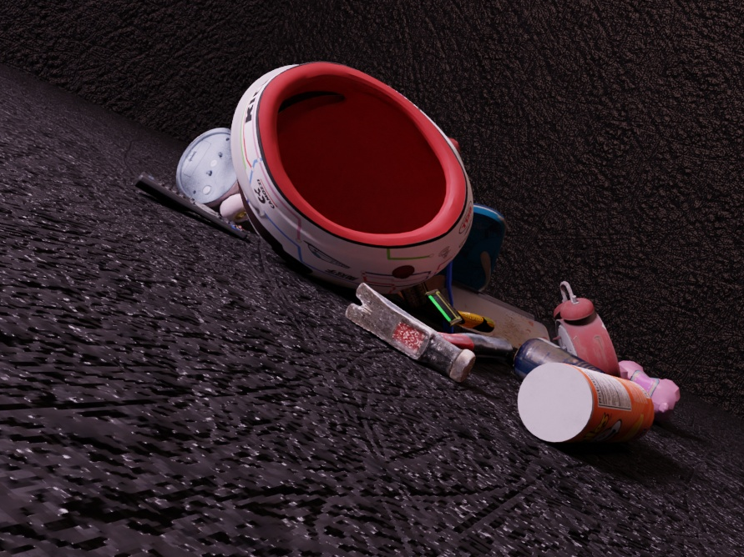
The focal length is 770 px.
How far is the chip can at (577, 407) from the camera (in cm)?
68.7
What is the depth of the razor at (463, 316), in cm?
81.3
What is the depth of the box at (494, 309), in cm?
115.0
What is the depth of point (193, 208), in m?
0.920
